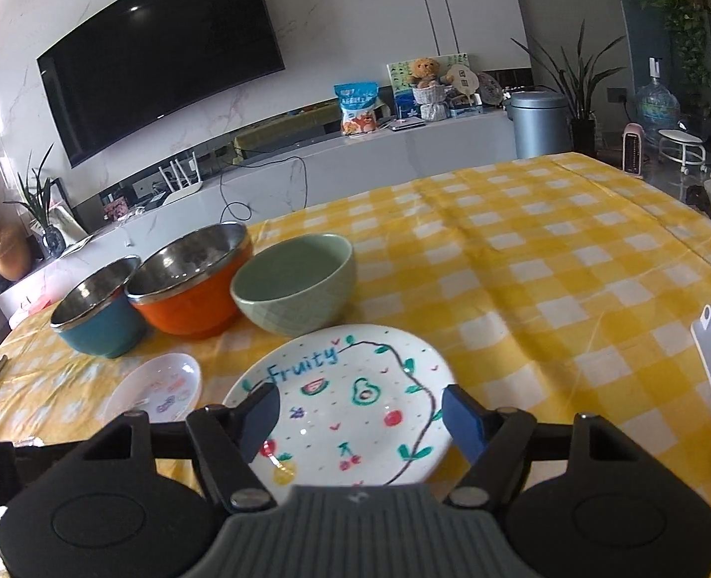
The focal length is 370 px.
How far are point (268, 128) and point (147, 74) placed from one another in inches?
25.77

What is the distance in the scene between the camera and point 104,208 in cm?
167.4

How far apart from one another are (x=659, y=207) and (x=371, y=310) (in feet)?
1.145

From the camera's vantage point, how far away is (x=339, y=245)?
0.292 metres

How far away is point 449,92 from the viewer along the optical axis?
1452 mm

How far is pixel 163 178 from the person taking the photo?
1.617 m

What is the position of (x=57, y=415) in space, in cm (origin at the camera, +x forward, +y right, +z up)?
(27.0, -30.2, -12.4)

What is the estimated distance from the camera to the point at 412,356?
8.79 inches

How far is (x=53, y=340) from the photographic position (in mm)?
421

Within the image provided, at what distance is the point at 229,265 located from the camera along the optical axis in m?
0.281

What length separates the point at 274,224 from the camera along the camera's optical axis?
0.516m

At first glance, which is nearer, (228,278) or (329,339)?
(329,339)

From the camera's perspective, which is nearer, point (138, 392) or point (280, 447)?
point (280, 447)

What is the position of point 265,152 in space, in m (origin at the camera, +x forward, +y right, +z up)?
(1.645, -0.423, 0.646)

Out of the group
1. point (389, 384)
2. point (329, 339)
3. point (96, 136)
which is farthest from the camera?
point (96, 136)

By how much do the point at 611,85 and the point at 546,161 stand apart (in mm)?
1833

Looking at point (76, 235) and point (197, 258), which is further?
point (76, 235)

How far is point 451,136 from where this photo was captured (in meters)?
1.428

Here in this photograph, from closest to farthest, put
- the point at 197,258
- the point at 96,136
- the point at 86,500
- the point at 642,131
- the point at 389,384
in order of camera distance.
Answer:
the point at 86,500 < the point at 389,384 < the point at 197,258 < the point at 642,131 < the point at 96,136

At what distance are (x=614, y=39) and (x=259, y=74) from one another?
1909 mm

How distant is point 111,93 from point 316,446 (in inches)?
72.87

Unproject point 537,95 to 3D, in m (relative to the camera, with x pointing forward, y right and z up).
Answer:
(1.200, 0.711, 0.767)

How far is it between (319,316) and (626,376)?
202mm
